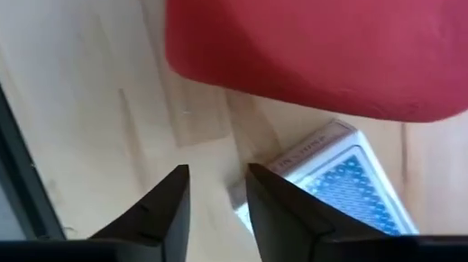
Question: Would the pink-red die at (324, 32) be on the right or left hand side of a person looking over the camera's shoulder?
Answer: right

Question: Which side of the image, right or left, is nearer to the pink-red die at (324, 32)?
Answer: right

